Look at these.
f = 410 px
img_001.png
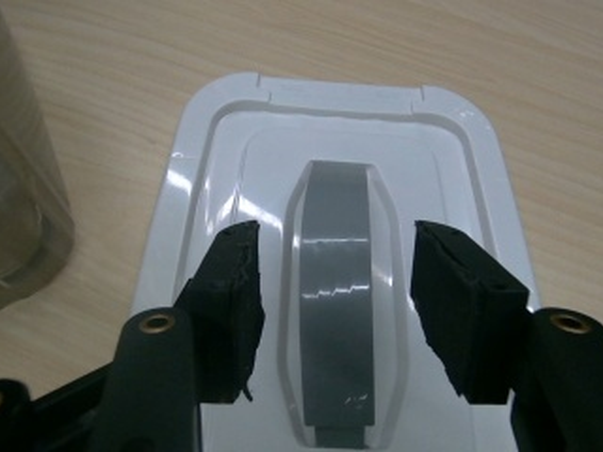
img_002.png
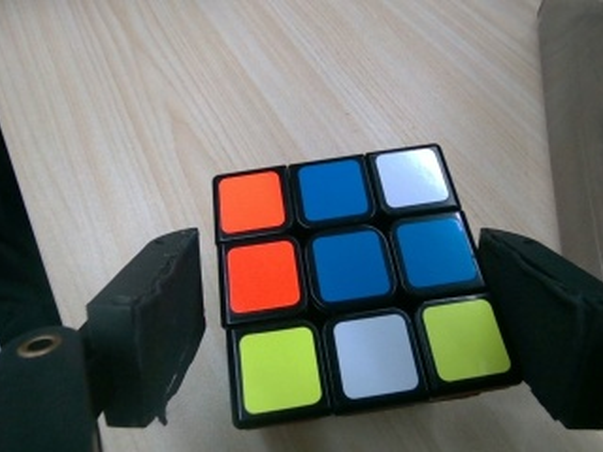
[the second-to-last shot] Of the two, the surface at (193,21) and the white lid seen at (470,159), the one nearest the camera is the white lid seen at (470,159).
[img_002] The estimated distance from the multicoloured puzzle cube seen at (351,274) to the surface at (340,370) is 0.8 in.
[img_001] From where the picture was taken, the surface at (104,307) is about 6.9 in away.
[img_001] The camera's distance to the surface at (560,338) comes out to 2.5 in.
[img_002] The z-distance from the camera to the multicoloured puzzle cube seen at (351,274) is 3.4 in.
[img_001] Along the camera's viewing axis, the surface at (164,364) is 2.3 in out.
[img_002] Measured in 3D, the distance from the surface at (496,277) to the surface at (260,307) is 1.8 in.
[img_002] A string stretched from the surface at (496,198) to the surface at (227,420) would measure 4.9 in.
